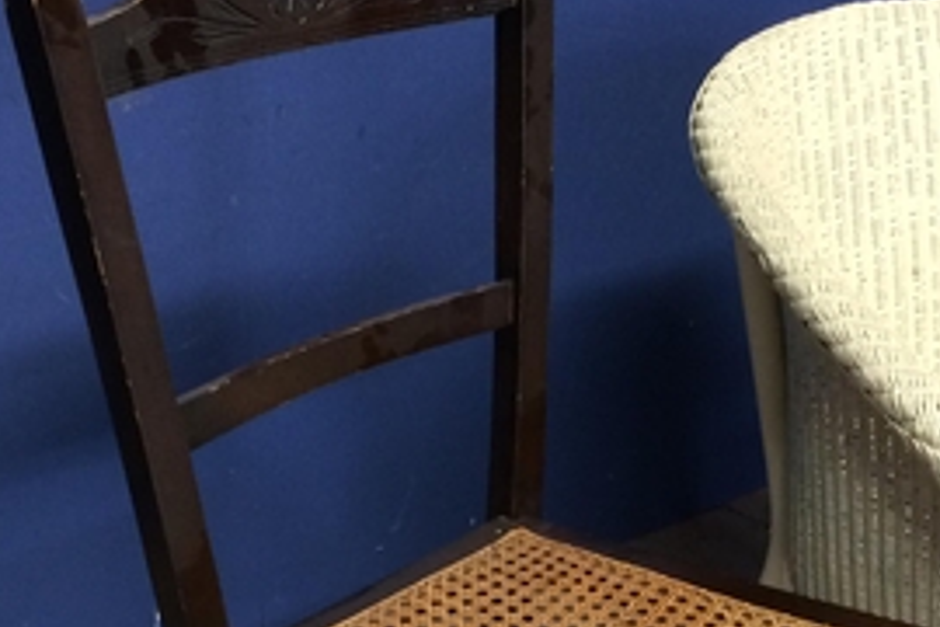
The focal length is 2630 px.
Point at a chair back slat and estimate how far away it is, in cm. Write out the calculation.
Pixel: (342, 357)
Opposite edges: (186, 416), (510, 294)
Apparent size = √((510 - 186)² + (416 - 294)²) = 346 px
True size ≈ 24.5 cm
Distance = focal length · true size / apparent size = 2630 · 24.5 / 346 = 186.2 cm
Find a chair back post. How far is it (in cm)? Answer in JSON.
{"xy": [134, 381], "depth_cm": 171.0}
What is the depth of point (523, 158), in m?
1.896
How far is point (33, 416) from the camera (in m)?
2.275
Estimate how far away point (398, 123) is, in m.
2.370
